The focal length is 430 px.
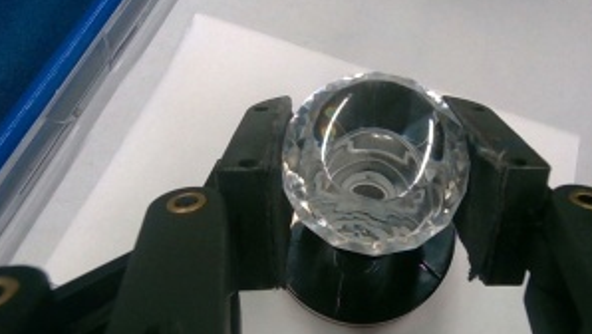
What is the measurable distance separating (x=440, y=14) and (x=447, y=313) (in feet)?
0.38

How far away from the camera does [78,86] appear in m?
0.15

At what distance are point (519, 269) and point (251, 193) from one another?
55mm

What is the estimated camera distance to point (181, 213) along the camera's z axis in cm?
7.7

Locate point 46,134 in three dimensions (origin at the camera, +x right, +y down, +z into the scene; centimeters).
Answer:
(-7.8, -1.0, 14.5)

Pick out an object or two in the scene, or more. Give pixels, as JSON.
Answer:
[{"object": "faceted clear crystal handle", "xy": [374, 164]}]

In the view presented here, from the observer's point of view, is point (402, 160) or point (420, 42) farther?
point (420, 42)

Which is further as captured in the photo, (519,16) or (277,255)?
(519,16)

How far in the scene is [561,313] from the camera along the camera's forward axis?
6.6cm

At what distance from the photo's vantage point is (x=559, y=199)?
0.07 meters

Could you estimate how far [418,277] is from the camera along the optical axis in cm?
11.2

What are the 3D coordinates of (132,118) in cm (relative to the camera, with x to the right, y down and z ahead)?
(-5.6, -1.7, 15.6)

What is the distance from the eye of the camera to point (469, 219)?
0.293 feet

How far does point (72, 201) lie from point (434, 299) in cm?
11.6

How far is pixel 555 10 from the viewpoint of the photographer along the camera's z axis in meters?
0.17

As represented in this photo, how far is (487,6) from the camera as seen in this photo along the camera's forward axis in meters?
0.17

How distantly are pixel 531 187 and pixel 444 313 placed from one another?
6.3 centimetres

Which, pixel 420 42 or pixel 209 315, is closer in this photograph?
pixel 209 315
